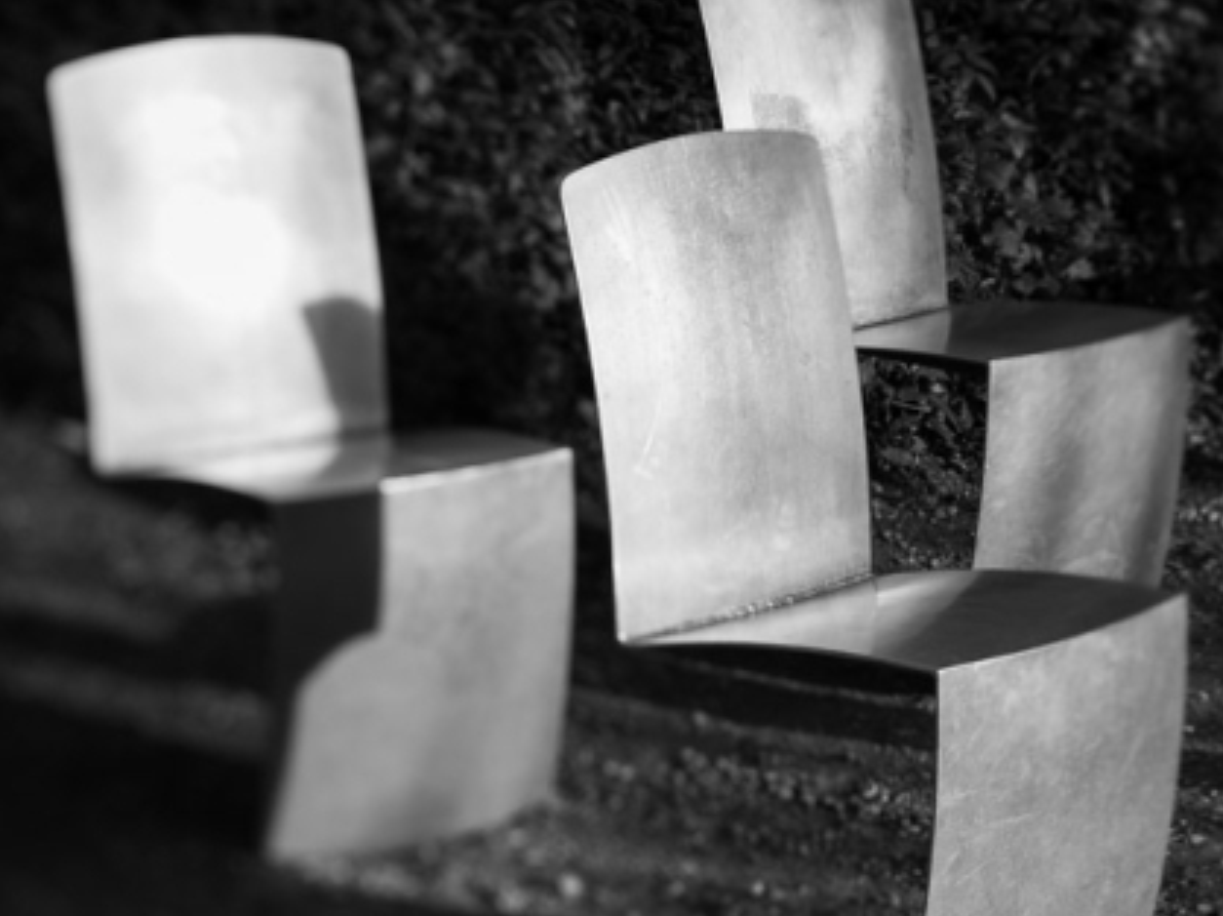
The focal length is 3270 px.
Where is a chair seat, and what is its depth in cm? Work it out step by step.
Location: (931, 618)
Edge pixels: (633, 642), (1177, 595)
Size in pixels = √((1177 − 633)² + (642 − 595)²) = 546 px
Real size ≈ 56.6 cm
Distance from the camera = focal length × real size / size in pixels = 3270 × 56.6 / 546 = 339.0 cm
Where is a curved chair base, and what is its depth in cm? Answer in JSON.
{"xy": [1016, 788], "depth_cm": 330.6}
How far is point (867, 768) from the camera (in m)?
3.670
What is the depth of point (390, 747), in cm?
405.5
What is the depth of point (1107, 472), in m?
3.333
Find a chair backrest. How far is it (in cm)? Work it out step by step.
Location: (721, 378)
Edge pixels: (697, 139), (738, 613)
Size in pixels = √((738 − 697)² + (613 − 139)²) = 476 px
Real size ≈ 51.0 cm
Distance from the camera = focal length × real size / size in pixels = 3270 × 51.0 / 476 = 350.4 cm
